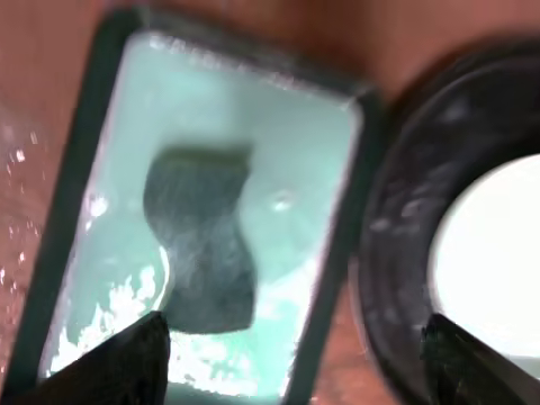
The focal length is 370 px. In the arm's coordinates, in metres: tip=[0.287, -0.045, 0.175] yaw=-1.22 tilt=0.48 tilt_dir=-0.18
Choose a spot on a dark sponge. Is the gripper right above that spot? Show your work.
Dark sponge: at (201, 241)
Where the gripper would land: (232, 239)
Error right in the image ≈ -0.022 m
Error up in the image ≈ -0.001 m
Image right, in the arm's axes = (cos(yaw), sin(yaw)) = (cos(-1.22), sin(-1.22)) = (0.344, -0.939)
Image up, in the arm's axes = (-sin(yaw), cos(yaw)) = (0.939, 0.344)
Move = error right × image right + error up × image up = -0.022 × (0.344, -0.939) + (-0.001) × (0.939, 0.344) = (-0.009, 0.020) m
Target = tip + move = (0.287, -0.045) + (-0.009, 0.020) = (0.278, -0.025) m
Distance to move = √((-0.009)² + 0.020²) = 0.022 m
Lined up (within 0.02 m)? 0.022 ≥ 0.02, so no
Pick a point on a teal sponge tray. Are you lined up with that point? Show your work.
Teal sponge tray: at (115, 135)
Where the gripper would land: (232, 239)
Error right in the image ≈ -0.078 m
Error up in the image ≈ 0.071 m
Image right, in the arm's axes = (cos(yaw), sin(yaw)) = (cos(-1.22), sin(-1.22)) = (0.344, -0.939)
Image up, in the arm's axes = (-sin(yaw), cos(yaw)) = (0.939, 0.344)
Move = error right × image right + error up × image up = -0.078 × (0.344, -0.939) + 0.071 × (0.939, 0.344) = (0.040, 0.098) m
Target = tip + move = (0.287, -0.045) + (0.040, 0.098) = (0.327, 0.053) m
Distance to move = √(0.040² + 0.098²) = 0.106 m
Lined up (within 0.02 m)? 0.106 ≥ 0.02, so no
